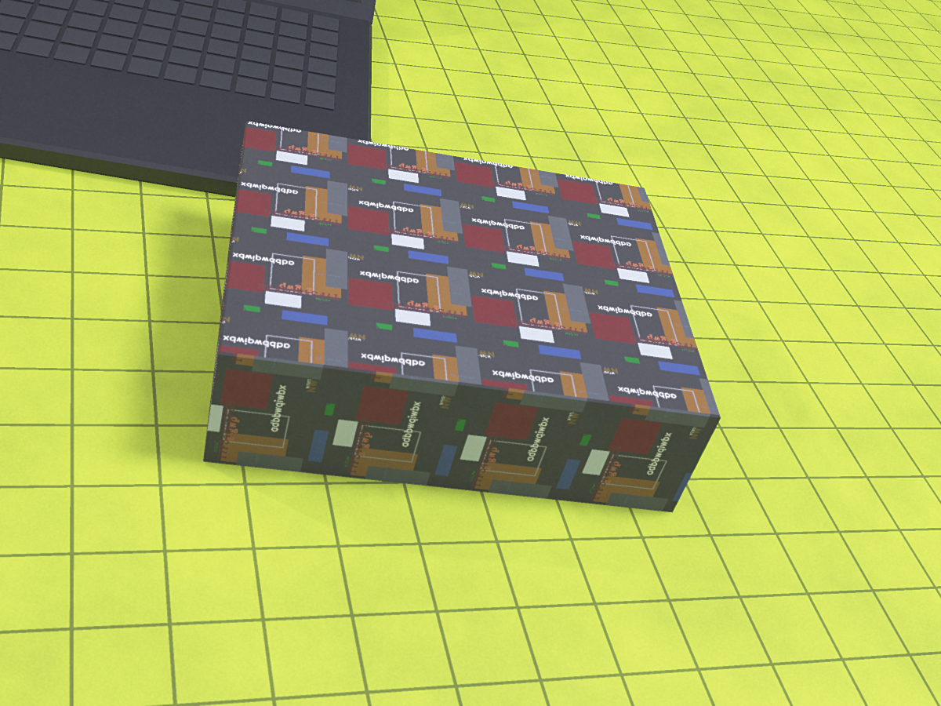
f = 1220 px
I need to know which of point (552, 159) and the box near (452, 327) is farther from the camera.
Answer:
Point (552, 159)
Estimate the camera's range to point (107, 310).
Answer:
0.527 m
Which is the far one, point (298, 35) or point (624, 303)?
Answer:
Point (298, 35)
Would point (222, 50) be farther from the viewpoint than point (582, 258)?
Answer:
Yes
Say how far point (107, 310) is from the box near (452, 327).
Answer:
0.156 m
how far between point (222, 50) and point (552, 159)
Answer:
0.199 m
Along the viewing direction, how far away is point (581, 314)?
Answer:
0.508 m
